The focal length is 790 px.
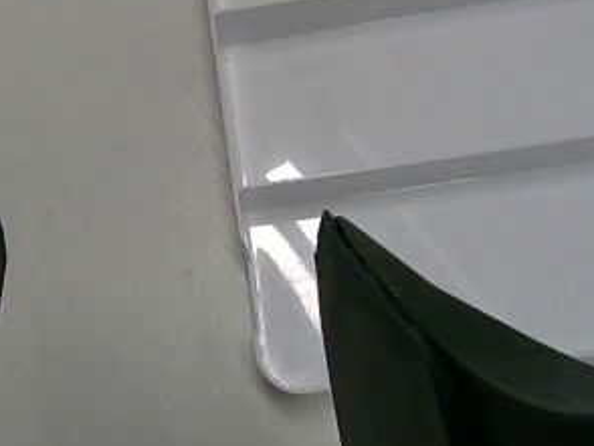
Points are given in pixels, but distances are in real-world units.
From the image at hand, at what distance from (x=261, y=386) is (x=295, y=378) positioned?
0.014 meters

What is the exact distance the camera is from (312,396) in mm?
326

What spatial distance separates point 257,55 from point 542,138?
0.128 metres

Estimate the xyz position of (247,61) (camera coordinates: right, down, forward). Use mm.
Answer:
(-23, -74, 360)

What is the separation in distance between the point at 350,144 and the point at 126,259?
11.0 cm

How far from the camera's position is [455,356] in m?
0.088

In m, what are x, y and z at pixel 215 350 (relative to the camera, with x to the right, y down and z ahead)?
(-0.034, 0.052, 0.331)

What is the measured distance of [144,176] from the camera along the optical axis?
350 mm

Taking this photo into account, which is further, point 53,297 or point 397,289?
point 53,297

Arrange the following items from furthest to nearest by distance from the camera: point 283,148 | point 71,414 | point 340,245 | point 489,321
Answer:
1. point 283,148
2. point 71,414
3. point 340,245
4. point 489,321

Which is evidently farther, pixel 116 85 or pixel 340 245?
pixel 116 85

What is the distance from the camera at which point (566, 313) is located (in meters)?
0.330

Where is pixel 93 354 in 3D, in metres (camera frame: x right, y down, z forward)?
(-0.086, 0.055, 0.332)

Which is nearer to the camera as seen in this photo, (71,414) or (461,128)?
(71,414)

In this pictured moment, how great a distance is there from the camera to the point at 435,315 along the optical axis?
0.101 metres

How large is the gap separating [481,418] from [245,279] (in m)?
0.269

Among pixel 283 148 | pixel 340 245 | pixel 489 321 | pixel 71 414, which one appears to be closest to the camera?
pixel 489 321

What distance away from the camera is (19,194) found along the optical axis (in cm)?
35.0

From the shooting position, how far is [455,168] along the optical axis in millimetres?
339

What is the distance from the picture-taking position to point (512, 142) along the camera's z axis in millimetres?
348

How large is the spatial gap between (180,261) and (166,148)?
0.172 feet

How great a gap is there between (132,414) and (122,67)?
0.516 feet

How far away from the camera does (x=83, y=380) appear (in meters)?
0.329
